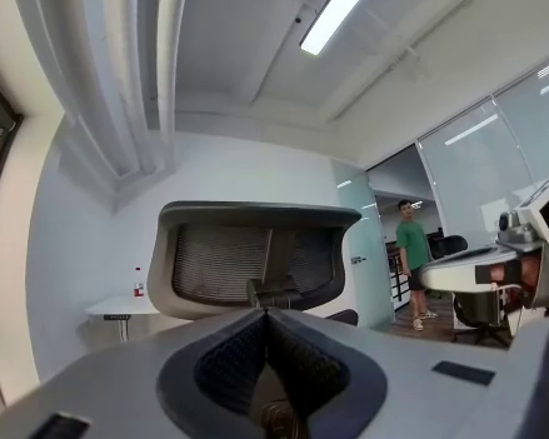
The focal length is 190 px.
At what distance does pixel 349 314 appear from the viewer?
0.402 meters

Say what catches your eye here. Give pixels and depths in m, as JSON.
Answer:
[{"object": "desk", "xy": [118, 305], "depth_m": 0.855}]

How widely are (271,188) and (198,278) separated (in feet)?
6.302

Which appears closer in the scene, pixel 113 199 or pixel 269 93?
pixel 113 199

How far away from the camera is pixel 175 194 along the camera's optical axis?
163.9 centimetres

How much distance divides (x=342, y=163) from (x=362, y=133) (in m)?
0.821

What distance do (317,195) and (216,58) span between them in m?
2.093

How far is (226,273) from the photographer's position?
9.11 inches

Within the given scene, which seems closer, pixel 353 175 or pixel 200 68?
pixel 200 68

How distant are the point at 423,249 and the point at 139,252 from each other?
319.9 cm

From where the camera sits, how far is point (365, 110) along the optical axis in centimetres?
282.6

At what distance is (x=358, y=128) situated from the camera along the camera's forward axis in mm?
3013

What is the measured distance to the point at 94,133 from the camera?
0.853 m

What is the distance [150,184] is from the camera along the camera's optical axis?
1556mm

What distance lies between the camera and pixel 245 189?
196.3 centimetres

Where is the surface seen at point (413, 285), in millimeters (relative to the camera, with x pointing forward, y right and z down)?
(2143, 1847, 874)

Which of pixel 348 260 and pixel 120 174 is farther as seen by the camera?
pixel 348 260

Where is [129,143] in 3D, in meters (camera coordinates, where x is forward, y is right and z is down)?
(1.117, -1.069, -0.572)
